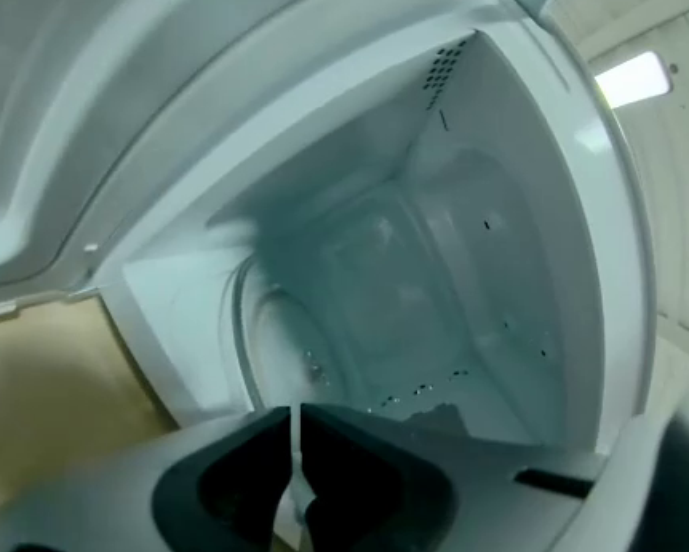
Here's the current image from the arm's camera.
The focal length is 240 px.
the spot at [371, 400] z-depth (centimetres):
29.4
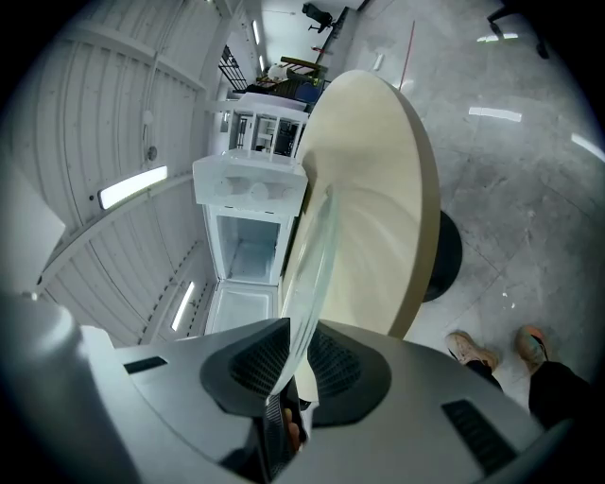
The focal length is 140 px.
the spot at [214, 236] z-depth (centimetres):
37.2
